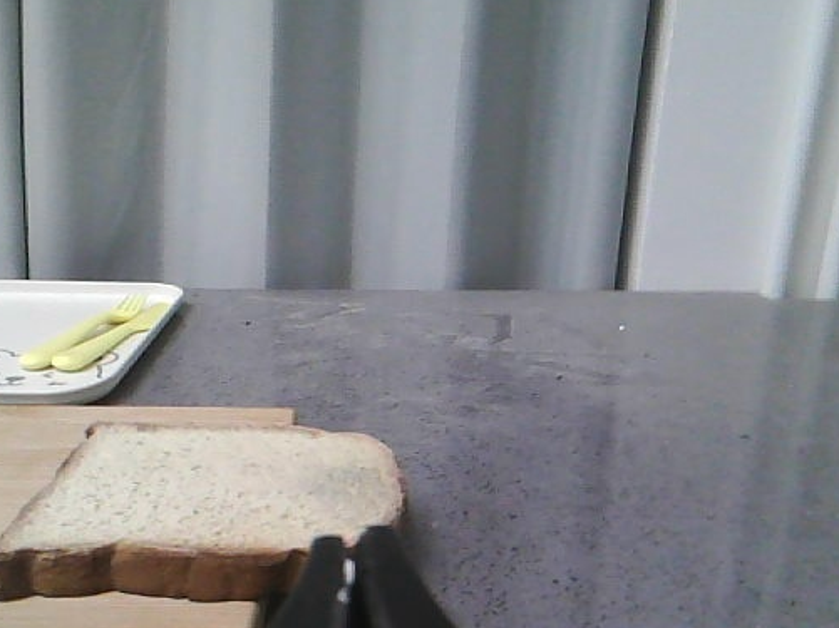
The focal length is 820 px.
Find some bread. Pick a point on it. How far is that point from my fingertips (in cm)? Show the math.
Where the fingertips would meet: at (367, 594), depth ≈ 11.7 cm
Bread: at (196, 513), depth ≈ 29.6 cm
Forward = object depth - fingertip depth = 29.6 - 11.7 = 17.9 cm
Right of the fingertips ≈ -5.7 cm
Down from the fingertips ≈ 2.0 cm
Total distance = sqrt(forward^2 + right^2 + down^2) = sqrt(17.9^2 + (-5.7)^2 + 2.0^2) = 18.9 cm
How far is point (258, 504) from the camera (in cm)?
30.2
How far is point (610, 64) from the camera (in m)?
0.701
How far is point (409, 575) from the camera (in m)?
0.097
